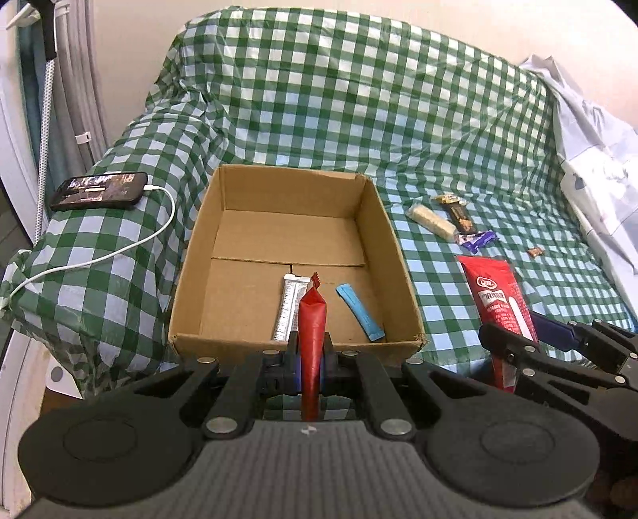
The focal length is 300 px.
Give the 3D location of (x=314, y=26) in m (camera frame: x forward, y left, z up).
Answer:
(0.555, -0.008, 0.593)

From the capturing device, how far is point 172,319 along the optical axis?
273mm

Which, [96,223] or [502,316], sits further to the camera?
[96,223]

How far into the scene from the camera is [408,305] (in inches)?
13.41

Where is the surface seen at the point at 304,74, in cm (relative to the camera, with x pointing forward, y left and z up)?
(62.7, 1.5, 47.9)

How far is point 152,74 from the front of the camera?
714mm

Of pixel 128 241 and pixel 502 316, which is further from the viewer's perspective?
pixel 128 241

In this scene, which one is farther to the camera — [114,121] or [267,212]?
[114,121]

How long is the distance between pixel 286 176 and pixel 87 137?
610 mm

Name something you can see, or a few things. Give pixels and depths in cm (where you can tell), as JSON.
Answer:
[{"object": "white cable", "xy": [119, 250]}, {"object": "blue stick", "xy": [359, 311], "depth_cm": 42.7}, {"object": "phone", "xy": [99, 191], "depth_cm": 33.5}, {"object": "small orange candy", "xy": [535, 252], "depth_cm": 62.8}, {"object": "purple wrapper", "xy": [480, 240], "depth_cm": 60.5}, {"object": "pale rice bar", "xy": [430, 218], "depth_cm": 61.7}]

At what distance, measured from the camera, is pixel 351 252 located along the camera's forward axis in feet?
1.68

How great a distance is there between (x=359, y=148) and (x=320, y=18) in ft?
1.22

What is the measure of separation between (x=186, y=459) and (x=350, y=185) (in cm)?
51.4

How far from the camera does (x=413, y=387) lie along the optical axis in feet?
0.27

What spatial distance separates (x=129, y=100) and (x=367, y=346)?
1.06 meters

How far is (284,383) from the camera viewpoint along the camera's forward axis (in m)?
0.10

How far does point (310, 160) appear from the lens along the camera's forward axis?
73.4 centimetres

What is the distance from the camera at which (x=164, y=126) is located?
19.89 inches
